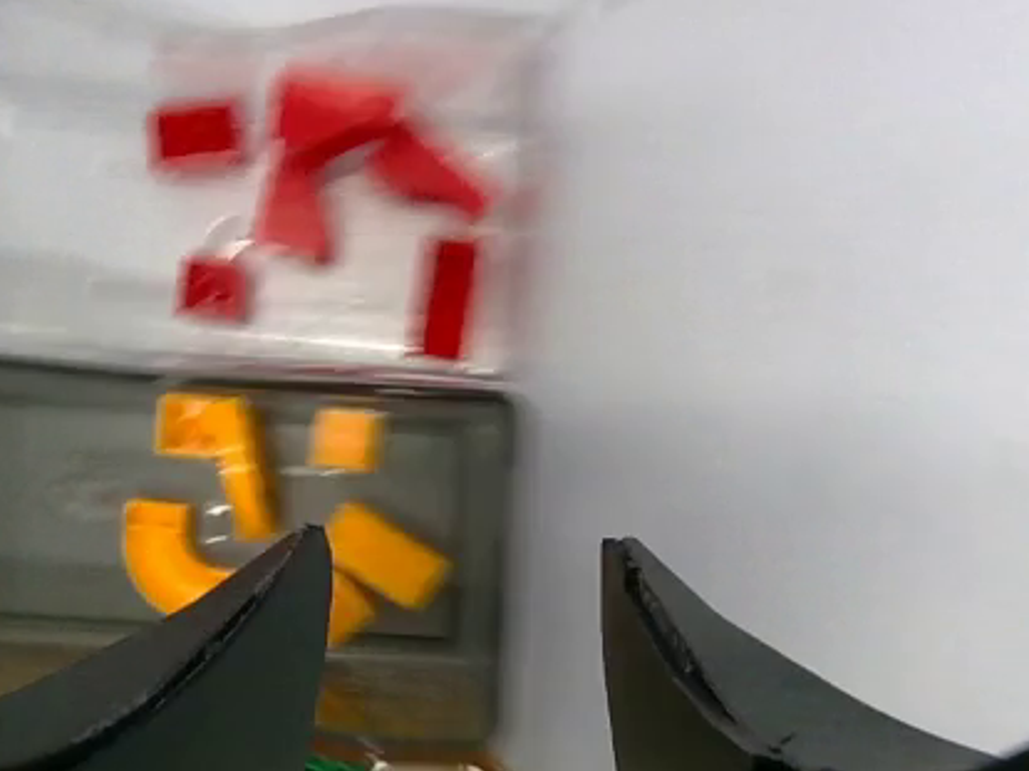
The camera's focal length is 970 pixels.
**Question:** Can you tell how far the red lego at pixel (197, 137) is from the camera?
(A) 10.2 inches (B) 52.1 inches (C) 30.2 inches (D) 17.6 inches
**Answer:** A

**Question:** Not the length, the width: how wide is the red lego at pixel (197, 137)? Give it in inches.
**Answer:** 1.0 inches.

